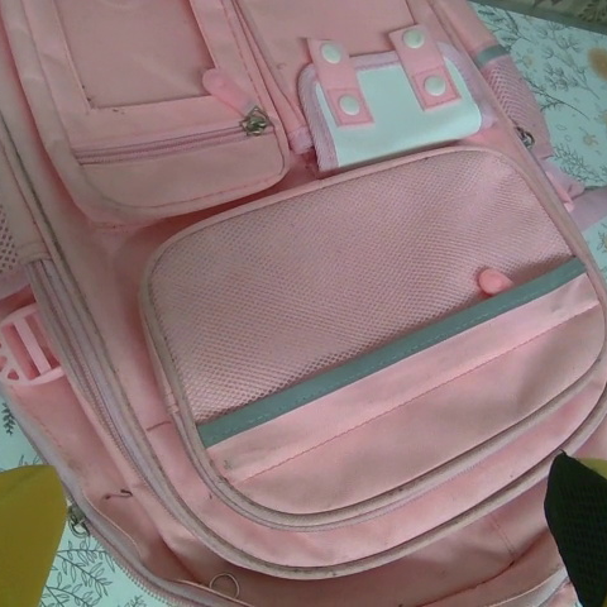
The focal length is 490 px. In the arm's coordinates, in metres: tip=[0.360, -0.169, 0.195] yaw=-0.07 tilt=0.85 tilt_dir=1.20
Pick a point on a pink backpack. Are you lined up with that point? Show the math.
Pink backpack: pixel (371, 318)
Going straight down, the gripper lands at: (217, 485)
Offset right in the picture ≈ 0.068 m
Offset up in the picture ≈ 0.074 m
Picture right, in the arm's axes = (cos(yaw), sin(yaw)) = (cos(-0.07), sin(-0.07)) = (0.998, -0.070)
Picture up, in the arm's axes = (-sin(yaw), cos(yaw)) = (0.070, 0.998)
Move = offset right × picture right + offset up × picture up = 0.068 × (0.998, -0.070) + 0.074 × (0.070, 0.998) = (0.073, 0.069) m
Target = tip + move = (0.360, -0.169) + (0.073, 0.069) = (0.433, -0.100) m
Length of the move = √(0.073² + 0.069²) = 0.100 m
Lined up (within 0.02 m)? 0.100 ≥ 0.02, so no
